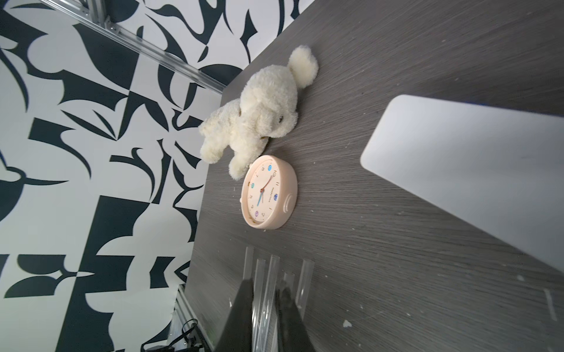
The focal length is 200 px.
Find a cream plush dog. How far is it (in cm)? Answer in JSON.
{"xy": [259, 116], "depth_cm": 30.7}
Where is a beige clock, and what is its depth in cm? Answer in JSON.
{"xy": [269, 193], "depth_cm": 33.3}
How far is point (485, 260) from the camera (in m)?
0.152
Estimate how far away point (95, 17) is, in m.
0.563
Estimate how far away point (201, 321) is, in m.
0.521
